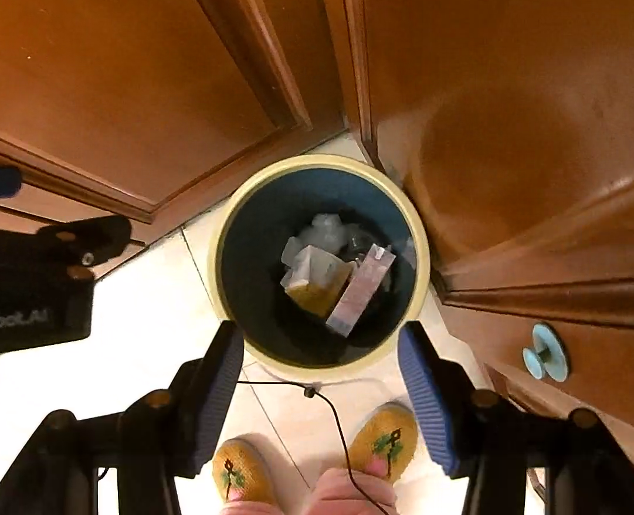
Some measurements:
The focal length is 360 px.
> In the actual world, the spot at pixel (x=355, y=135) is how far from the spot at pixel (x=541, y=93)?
434 millimeters.
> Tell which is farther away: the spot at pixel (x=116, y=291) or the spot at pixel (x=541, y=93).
The spot at pixel (x=116, y=291).
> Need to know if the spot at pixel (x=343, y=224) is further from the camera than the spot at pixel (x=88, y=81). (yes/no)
Yes.
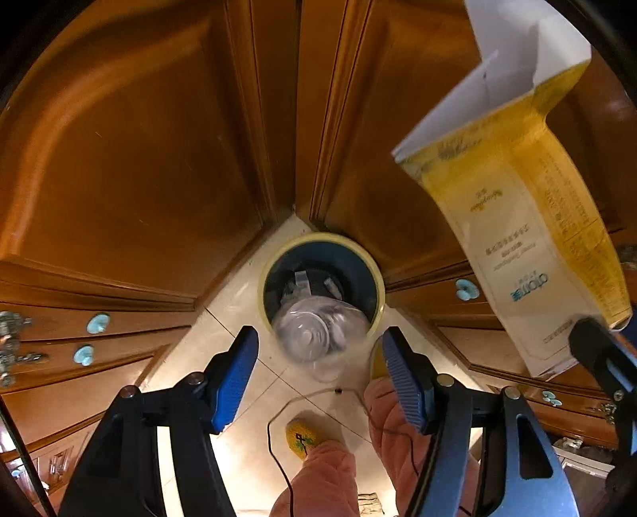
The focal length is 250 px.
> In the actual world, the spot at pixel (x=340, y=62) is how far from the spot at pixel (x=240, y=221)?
318 millimeters.
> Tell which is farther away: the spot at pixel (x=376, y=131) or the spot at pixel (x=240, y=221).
The spot at pixel (x=240, y=221).
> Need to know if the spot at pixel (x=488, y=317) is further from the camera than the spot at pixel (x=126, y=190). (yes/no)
Yes.
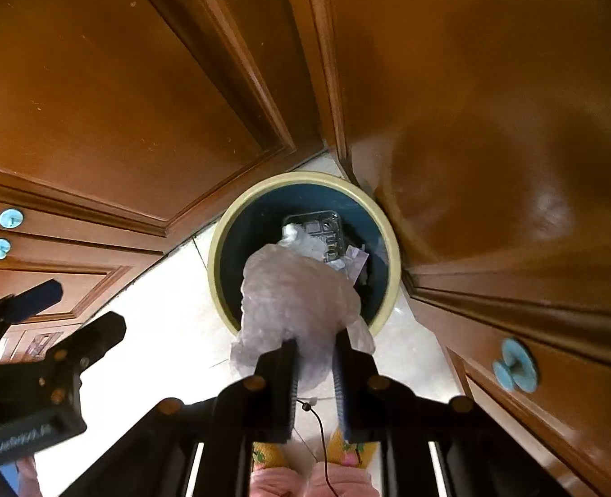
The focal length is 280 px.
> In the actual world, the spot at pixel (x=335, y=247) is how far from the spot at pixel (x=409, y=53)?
350 millimeters.
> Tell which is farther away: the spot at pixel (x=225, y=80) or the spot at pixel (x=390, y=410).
The spot at pixel (x=225, y=80).
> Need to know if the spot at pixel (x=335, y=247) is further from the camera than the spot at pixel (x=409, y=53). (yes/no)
Yes.
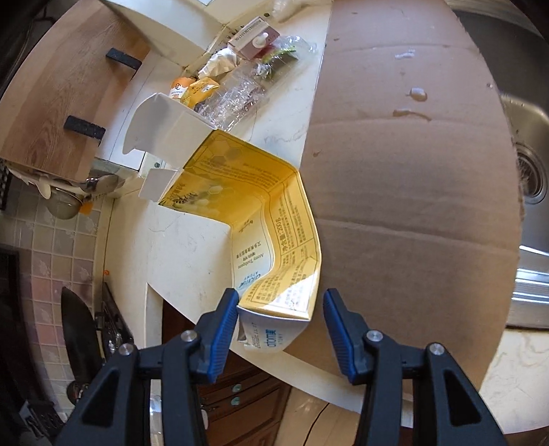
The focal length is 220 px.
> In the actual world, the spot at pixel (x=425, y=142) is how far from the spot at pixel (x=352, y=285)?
108 millimeters.
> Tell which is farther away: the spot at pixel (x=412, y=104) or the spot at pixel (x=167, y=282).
The spot at pixel (x=167, y=282).
